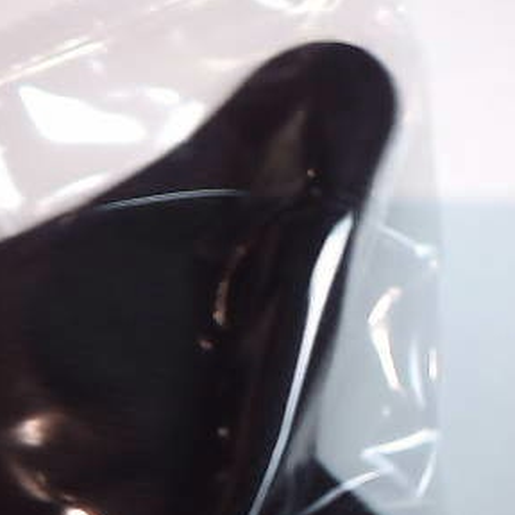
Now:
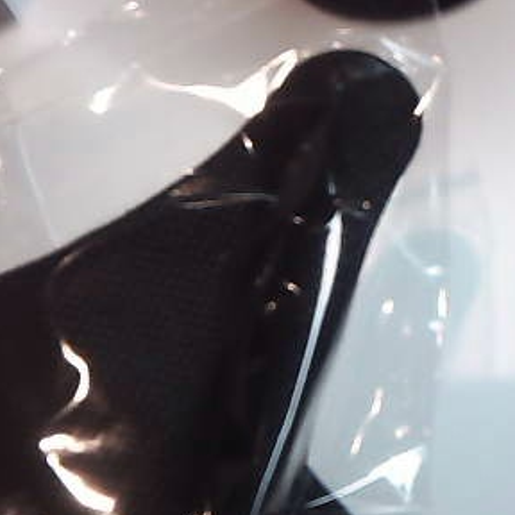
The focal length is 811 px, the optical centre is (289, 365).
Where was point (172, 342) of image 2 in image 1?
moved
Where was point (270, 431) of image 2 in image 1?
moved
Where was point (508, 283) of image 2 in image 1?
out of view
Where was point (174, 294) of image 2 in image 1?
moved
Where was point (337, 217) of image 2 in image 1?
moved
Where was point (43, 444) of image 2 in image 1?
moved
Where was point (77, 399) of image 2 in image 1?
moved
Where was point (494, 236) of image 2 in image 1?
out of view
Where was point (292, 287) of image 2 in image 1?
moved
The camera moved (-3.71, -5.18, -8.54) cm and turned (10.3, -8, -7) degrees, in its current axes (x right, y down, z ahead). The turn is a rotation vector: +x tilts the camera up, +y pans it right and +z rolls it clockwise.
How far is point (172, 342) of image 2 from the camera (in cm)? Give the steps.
Same point in image 1: it moved, so can't triangulate
Estimated depth ~ 11.6 cm
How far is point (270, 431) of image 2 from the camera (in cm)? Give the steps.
Same point in image 1: it moved, so can't triangulate
Estimated depth ~ 10.8 cm
